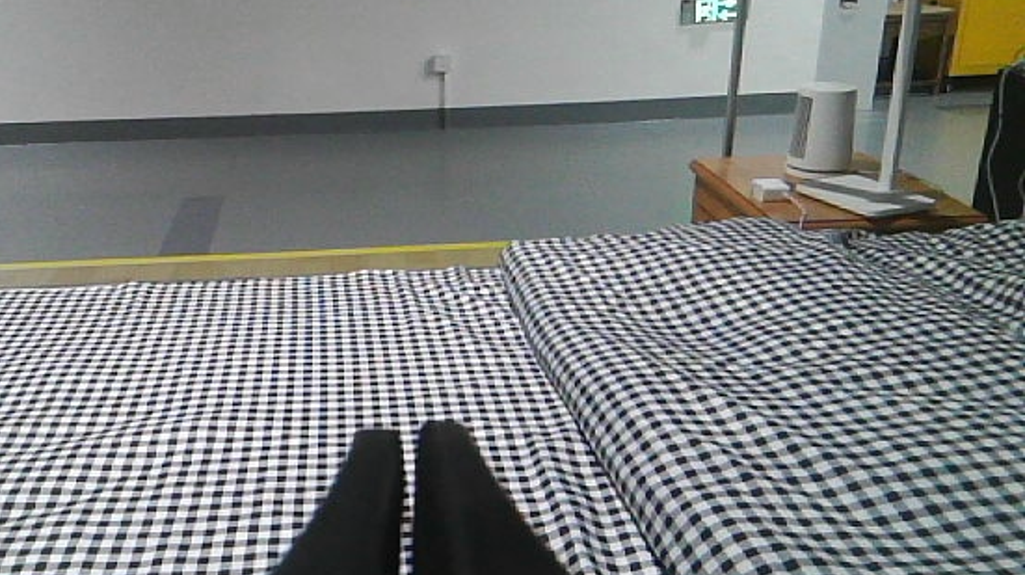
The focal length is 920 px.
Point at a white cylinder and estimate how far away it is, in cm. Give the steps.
Position in the image: (825, 116)
Opposite edges: (818, 171), (826, 82)
Apparent size = sqrt((826 - 818)^2 + (171 - 82)^2) = 89 px
Physical size: about 18.2 cm
Depth = focal length * physical size / apparent size = 920 * 18.2 / 89 = 188.1 cm
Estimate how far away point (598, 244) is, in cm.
139.5
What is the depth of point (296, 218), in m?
3.46
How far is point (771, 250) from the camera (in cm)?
129.5
